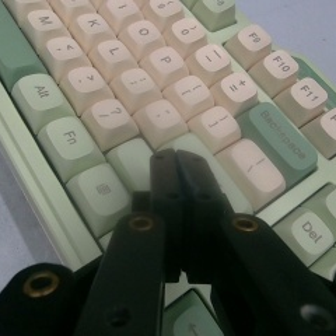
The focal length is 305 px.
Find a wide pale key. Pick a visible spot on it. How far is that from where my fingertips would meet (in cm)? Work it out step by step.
Where the fingertips would meet: at (174, 191), depth: about 11.2 cm
Wide pale key: at (249, 164), depth: about 11.9 cm
Forward = object depth - fingertip depth = 11.9 - 11.2 = 0.7 cm
Right of the fingertips: about 3.0 cm
Down from the fingertips: about -1.0 cm
Total distance = sqrt(forward^2 + right^2 + down^2) = sqrt(0.7^2 + 3.0^2 + (-1.0)^2) = 3.2 cm
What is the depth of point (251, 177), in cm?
11.7
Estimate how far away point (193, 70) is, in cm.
13.8
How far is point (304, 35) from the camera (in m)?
0.23
